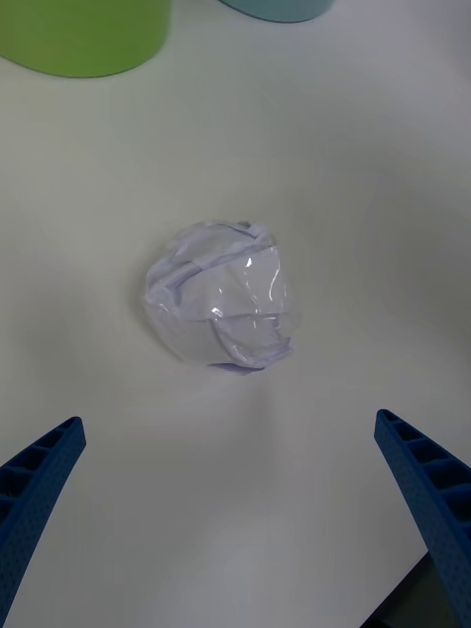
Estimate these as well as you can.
Question: What's the spatial distance between the ball at [220, 298] and the point at [357, 386] in meters?
Answer: 0.124

Question: Report the depth difference of the point at [357, 386] with respect to the ball at [220, 298]. I need it in meters.
Answer: 0.074

Question: quick check: the point at [265, 444] or the point at [342, 184] closer to cam?
Answer: point at [265, 444]

Question: How far apart, point to point, are the point at [295, 85] and the point at [384, 37] in meters?
Answer: 0.125

Question: Give me the range from the camera to the point at [57, 310]. I need it in meters.
Answer: 0.216

